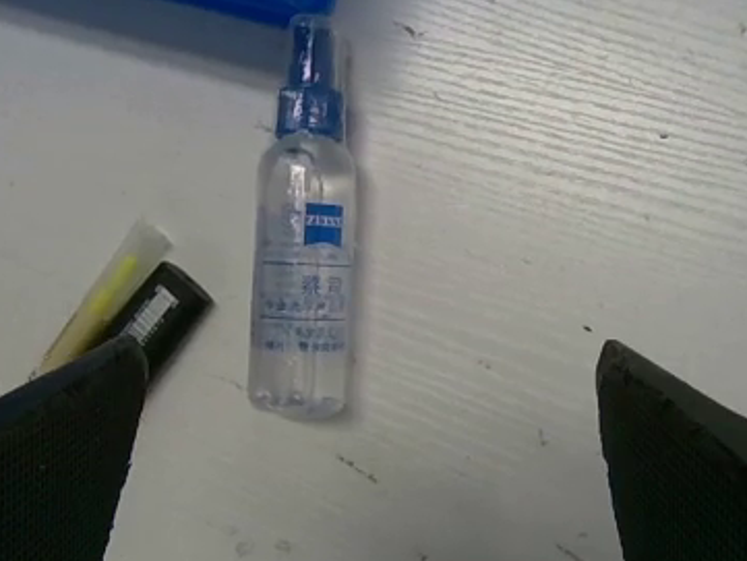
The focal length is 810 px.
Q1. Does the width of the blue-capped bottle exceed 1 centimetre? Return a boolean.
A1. true

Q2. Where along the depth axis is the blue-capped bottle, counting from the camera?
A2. 26.0 centimetres

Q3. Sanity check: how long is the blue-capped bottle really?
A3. 13.1 centimetres

